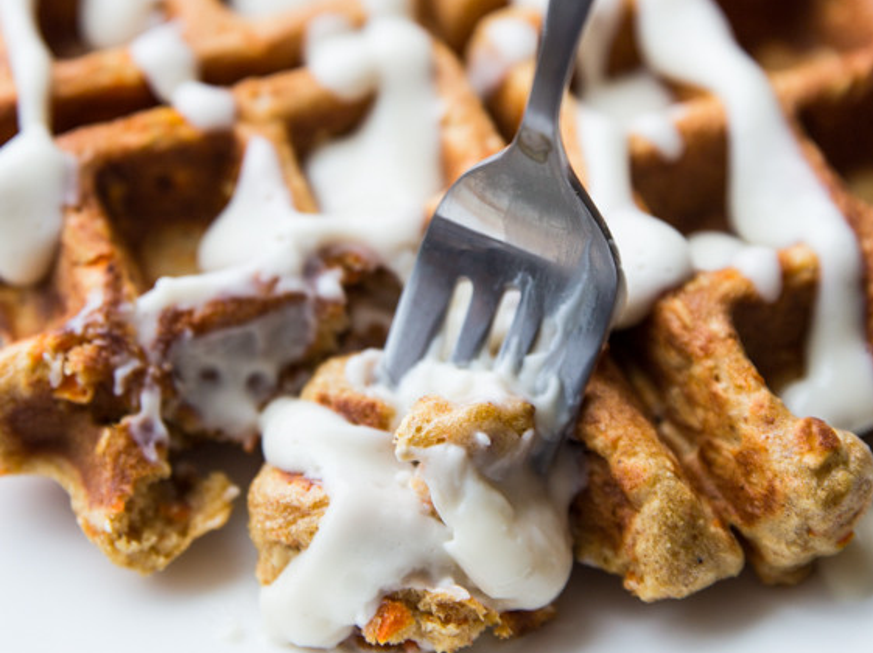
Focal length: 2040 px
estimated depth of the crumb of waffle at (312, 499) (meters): 0.25
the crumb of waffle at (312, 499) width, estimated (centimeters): 4
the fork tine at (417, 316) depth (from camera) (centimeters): 26
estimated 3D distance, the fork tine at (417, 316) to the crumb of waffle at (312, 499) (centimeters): 3
